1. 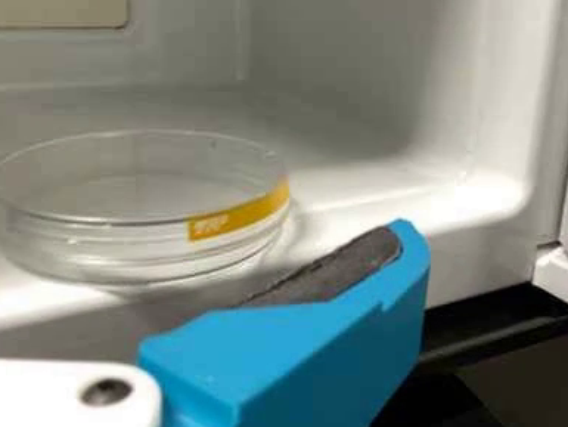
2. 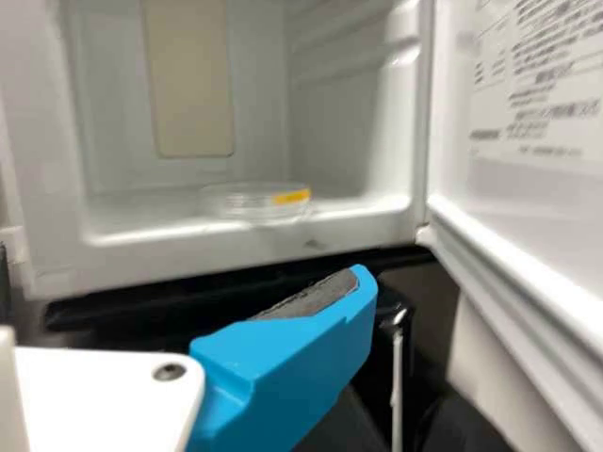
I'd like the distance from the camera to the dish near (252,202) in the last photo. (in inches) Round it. 13
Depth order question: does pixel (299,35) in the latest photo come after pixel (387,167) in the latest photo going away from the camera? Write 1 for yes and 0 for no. 1
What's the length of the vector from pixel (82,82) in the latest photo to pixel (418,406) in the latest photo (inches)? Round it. 20
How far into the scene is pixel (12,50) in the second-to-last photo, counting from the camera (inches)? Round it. 16
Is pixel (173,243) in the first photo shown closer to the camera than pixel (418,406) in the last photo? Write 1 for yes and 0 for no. 1
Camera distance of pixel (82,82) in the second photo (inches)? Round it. 20
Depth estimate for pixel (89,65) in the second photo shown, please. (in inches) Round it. 20
